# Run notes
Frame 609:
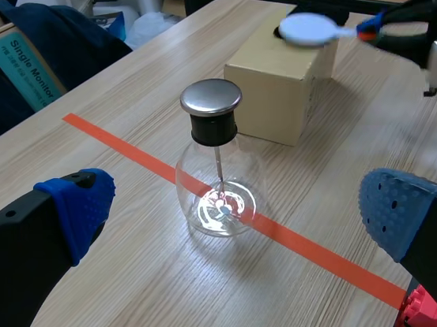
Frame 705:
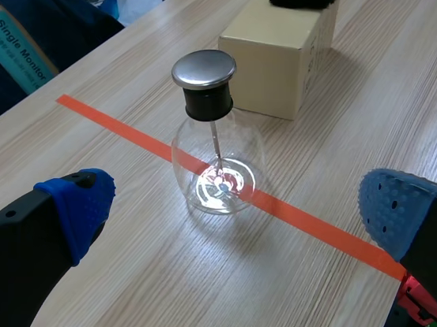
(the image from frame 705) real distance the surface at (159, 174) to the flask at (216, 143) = 0.129 m
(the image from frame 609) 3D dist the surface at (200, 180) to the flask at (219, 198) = 0.027 m
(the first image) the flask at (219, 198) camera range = 0.295 m
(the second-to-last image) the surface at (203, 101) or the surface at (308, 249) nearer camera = the surface at (203, 101)
